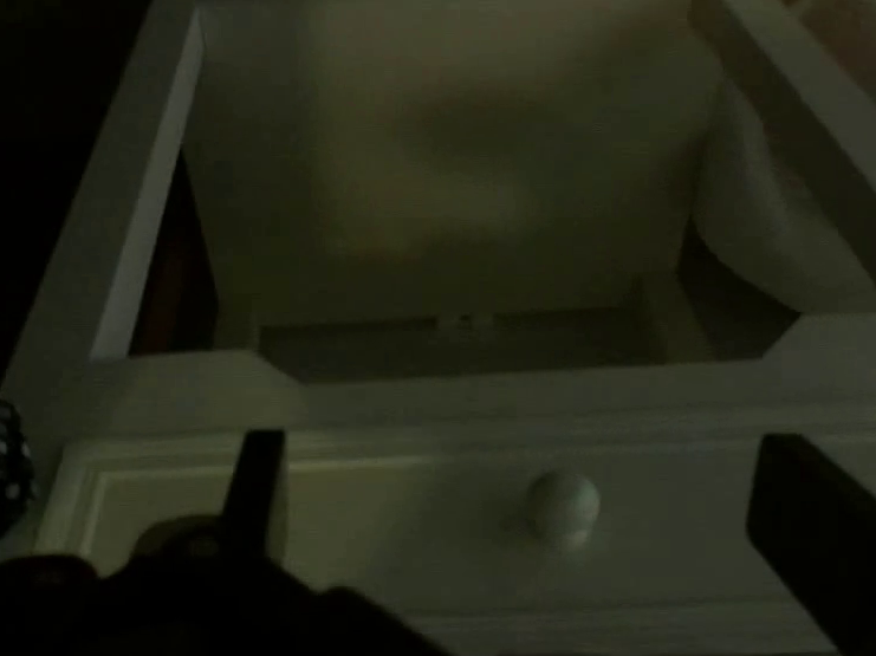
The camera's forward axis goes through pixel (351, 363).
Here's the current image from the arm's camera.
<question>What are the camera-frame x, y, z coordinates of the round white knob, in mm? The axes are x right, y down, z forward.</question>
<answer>(55, 38, 226)</answer>
